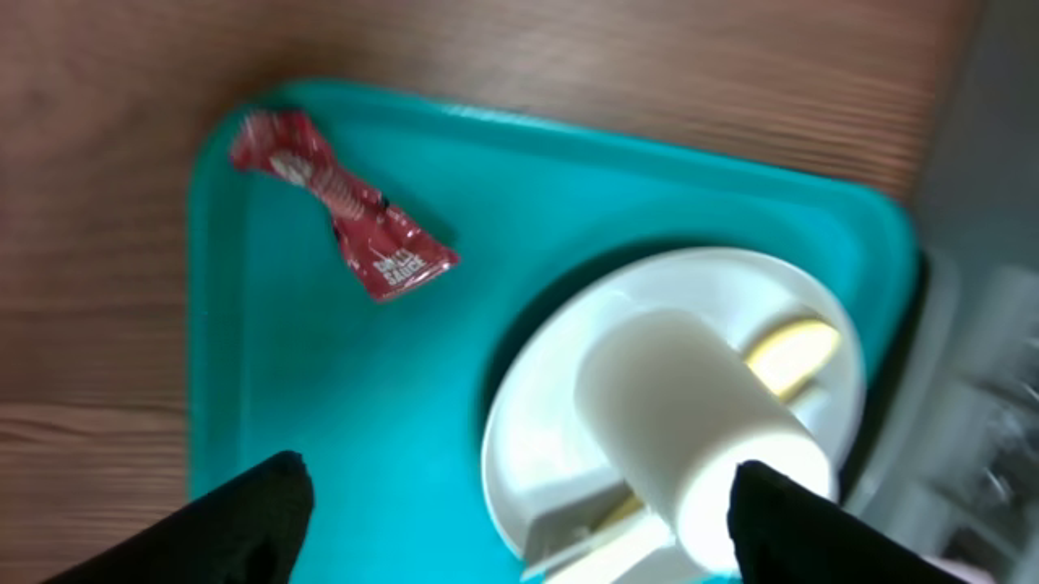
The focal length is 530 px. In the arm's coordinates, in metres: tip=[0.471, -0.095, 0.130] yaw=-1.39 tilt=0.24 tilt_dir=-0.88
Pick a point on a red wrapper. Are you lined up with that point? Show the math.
Red wrapper: at (395, 257)
Spot straight below the gripper: (453, 272)
Error right in the image ≈ -0.023 m
Error up in the image ≈ 0.010 m
Image right, in the arm's axes = (cos(yaw), sin(yaw)) = (cos(-1.39), sin(-1.39)) = (0.180, -0.984)
Image up, in the arm's axes = (-sin(yaw), cos(yaw)) = (0.984, 0.180)
Move = error right × image right + error up × image up = -0.023 × (0.180, -0.984) + 0.010 × (0.984, 0.180) = (0.006, 0.024) m
Target = tip + move = (0.471, -0.095) + (0.006, 0.024) = (0.477, -0.071) m
Length of the move = √(0.006² + 0.024²) = 0.025 m
Lined up (within 0.02 m)? 0.025 ≥ 0.02, so no
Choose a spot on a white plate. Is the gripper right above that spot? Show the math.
White plate: at (737, 286)
Spot straight below the gripper: (453, 272)
Error right in the image ≈ 0.125 m
Error up in the image ≈ -0.011 m
Image right, in the arm's axes = (cos(yaw), sin(yaw)) = (cos(-1.39), sin(-1.39)) = (0.180, -0.984)
Image up, in the arm's axes = (-sin(yaw), cos(yaw)) = (0.984, 0.180)
Move = error right × image right + error up × image up = 0.125 × (0.180, -0.984) + (-0.011) × (0.984, 0.180) = (0.012, -0.125) m
Target = tip + move = (0.471, -0.095) + (0.012, -0.125) = (0.483, -0.220) m
Length of the move = √(0.012² + (-0.125)²) = 0.126 m
Lined up (within 0.02 m)? 0.126 ≥ 0.02, so no
